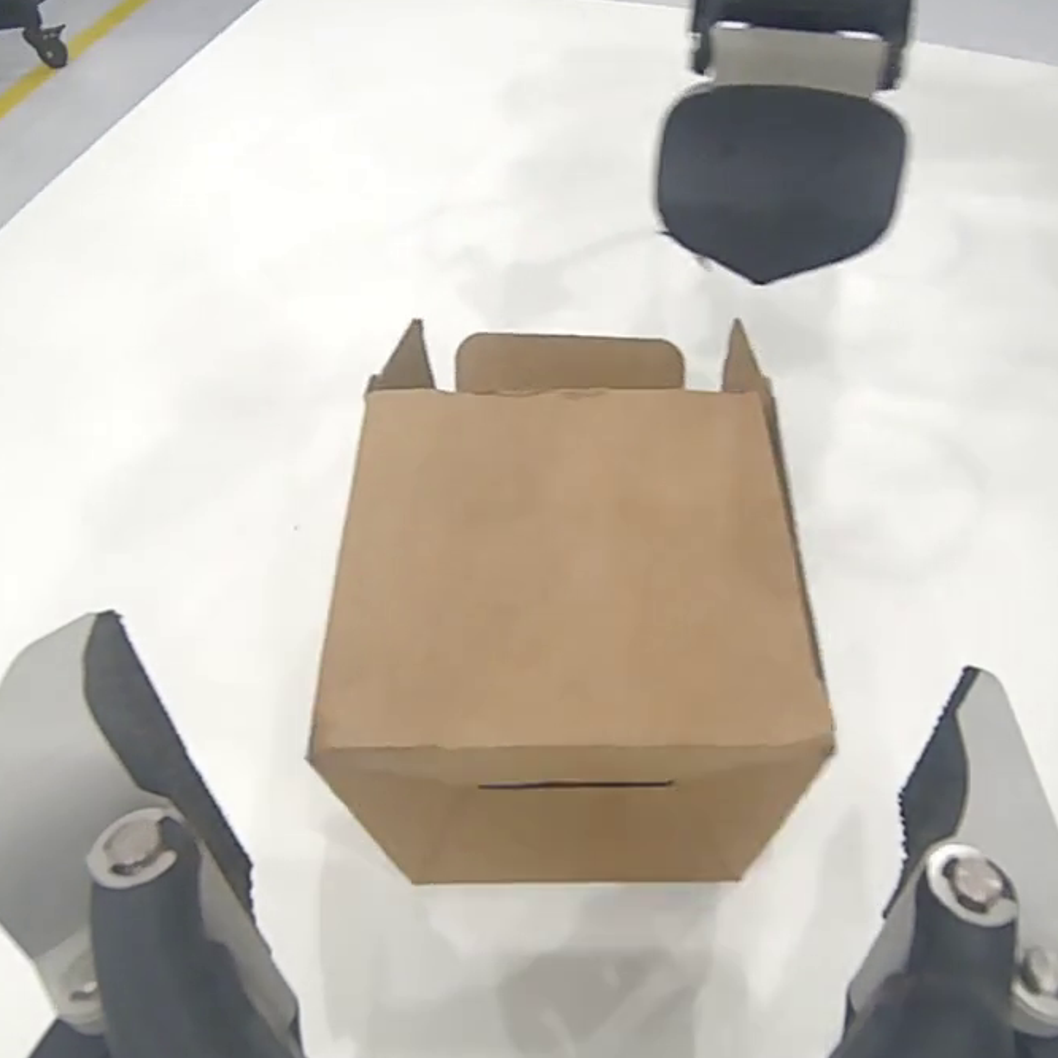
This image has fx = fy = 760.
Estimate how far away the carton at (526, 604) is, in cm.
12.7
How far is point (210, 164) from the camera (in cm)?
35.3
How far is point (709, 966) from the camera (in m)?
0.173
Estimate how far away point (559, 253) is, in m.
0.313
